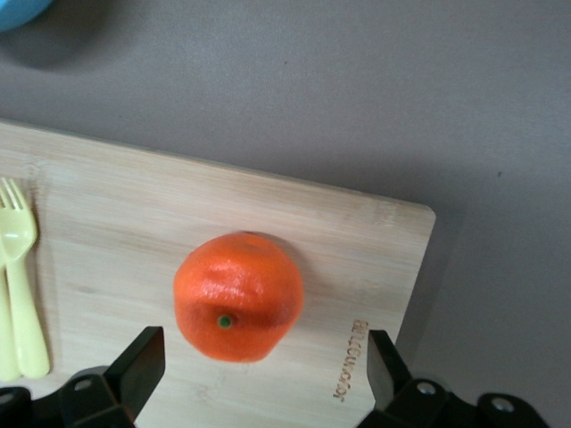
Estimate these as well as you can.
Query: As viewed from the wrist camera, by how much is the orange at (238, 297) above or below the gripper's line, in millimeters?
Result: Up by 19 mm.
Query: How should the TCP move, along its own three axes, to reach the board at (117, 232), in millimeters?
Result: Left by 106 mm, then up by 46 mm, then forward by 73 mm.
Query: What's the horizontal offset of the pale yellow fork at (20, 277) from the tool tip in this view, in millimeters?
Result: Left by 179 mm.
